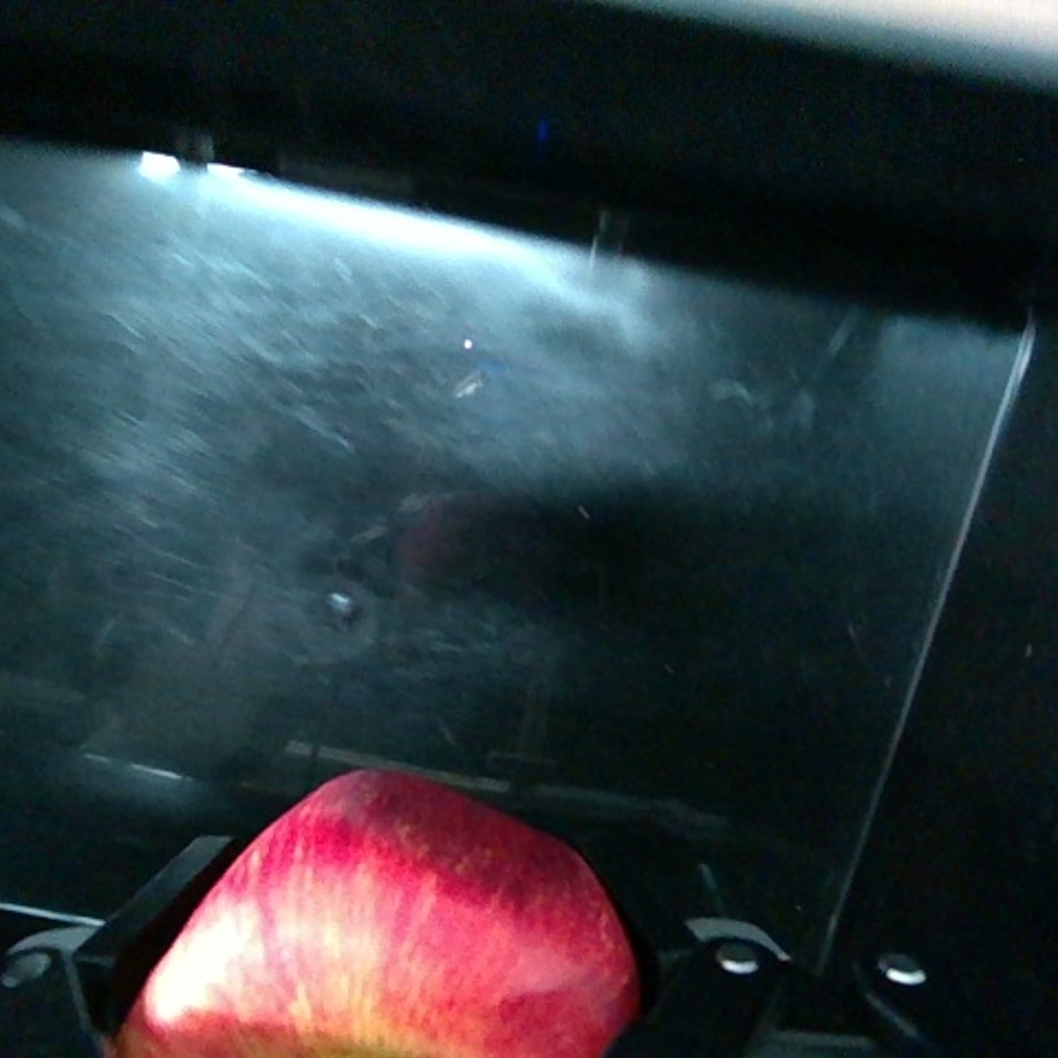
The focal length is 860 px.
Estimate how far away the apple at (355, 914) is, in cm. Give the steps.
Physical size ≈ 5.4 cm
Opposite edges: (195, 914), (616, 914)
Size in pixels = 616 - 195 = 421 px
Distance from the camera = focal length × physical size / size in pixels = 860 × 5.4 / 421 = 11.0 cm
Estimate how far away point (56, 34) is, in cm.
15.6
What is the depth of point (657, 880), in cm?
23.7
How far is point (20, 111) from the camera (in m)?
0.195
